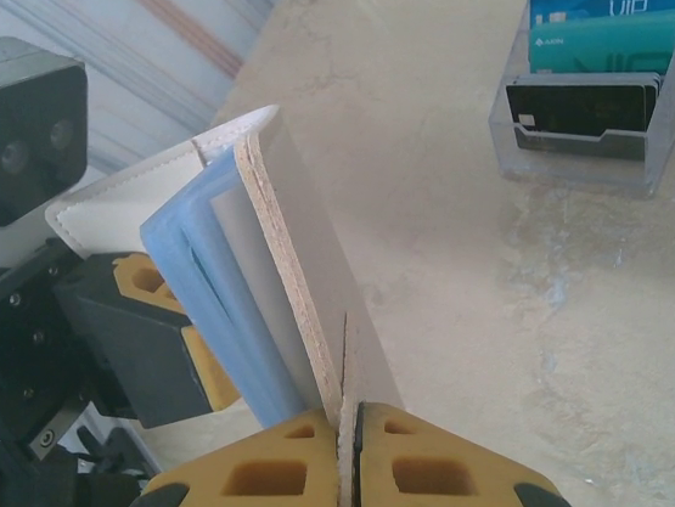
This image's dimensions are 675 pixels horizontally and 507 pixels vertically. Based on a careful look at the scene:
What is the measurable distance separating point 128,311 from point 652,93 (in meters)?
0.286

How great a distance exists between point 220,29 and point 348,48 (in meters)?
0.273

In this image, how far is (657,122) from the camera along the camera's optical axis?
268mm

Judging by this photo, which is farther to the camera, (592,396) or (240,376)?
(592,396)

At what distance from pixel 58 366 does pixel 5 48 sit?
10.0 cm

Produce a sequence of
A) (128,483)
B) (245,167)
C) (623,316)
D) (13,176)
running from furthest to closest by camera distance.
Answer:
(128,483) → (623,316) → (13,176) → (245,167)

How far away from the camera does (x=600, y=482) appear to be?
0.257 metres

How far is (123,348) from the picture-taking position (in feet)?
0.497

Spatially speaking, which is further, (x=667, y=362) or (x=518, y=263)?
(x=518, y=263)

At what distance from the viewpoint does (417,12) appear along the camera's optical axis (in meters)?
0.495

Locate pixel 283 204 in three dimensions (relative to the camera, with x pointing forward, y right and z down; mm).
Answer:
(82, -9, -8)

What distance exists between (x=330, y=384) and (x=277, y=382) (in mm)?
11

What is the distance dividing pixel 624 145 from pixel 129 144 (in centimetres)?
62.4

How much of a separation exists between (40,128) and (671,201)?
324 millimetres

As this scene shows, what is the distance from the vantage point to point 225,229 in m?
0.076

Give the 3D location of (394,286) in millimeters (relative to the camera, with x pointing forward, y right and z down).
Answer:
(389, 47, 27)

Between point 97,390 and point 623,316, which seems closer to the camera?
point 97,390

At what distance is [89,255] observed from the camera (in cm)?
17.0

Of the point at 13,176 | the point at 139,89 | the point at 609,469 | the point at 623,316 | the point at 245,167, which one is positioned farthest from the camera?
the point at 139,89

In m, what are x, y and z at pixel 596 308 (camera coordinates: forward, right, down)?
(0.289, 0.160, 0.034)

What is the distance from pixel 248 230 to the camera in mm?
77

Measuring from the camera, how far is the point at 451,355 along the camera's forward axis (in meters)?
0.337

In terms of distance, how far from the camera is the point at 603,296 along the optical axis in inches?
11.40
